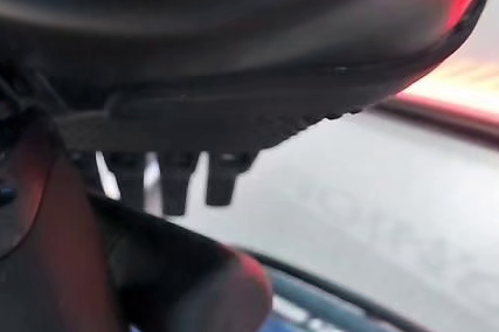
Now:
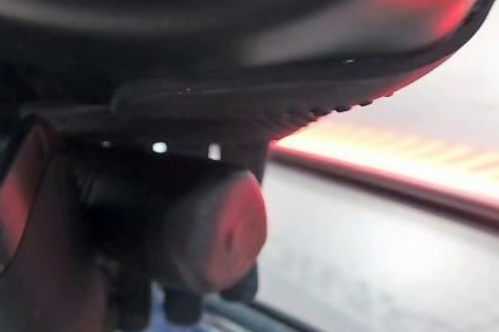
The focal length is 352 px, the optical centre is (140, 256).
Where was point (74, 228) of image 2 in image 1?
moved
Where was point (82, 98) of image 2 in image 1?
on the gripper
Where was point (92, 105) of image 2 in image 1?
on the gripper
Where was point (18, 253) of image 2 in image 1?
on the gripper
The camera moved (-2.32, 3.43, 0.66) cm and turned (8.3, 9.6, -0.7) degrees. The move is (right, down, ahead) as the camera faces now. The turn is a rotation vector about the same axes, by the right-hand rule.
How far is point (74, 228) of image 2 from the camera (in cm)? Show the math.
Same point in image 1: it moved, so can't triangulate
Depth by eye ≈ 7.5 cm
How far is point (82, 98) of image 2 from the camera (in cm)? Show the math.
Same point in image 1: it moves with the camera, so can't triangulate
Depth by eye ≈ 6.2 cm
